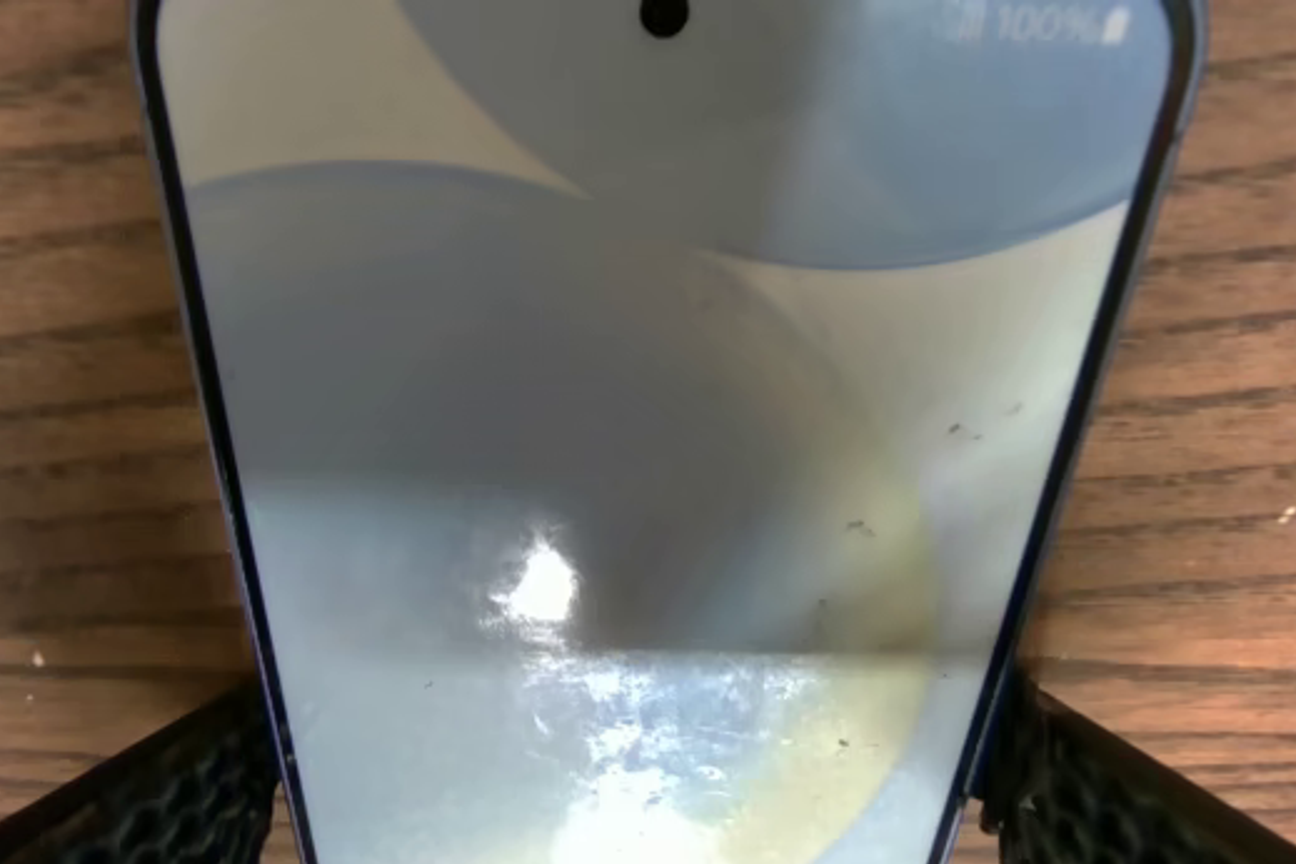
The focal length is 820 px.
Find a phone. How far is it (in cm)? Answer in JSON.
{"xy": [657, 265], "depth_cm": 6.3}
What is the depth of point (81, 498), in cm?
8.2
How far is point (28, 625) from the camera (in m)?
0.089
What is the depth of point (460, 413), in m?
0.069
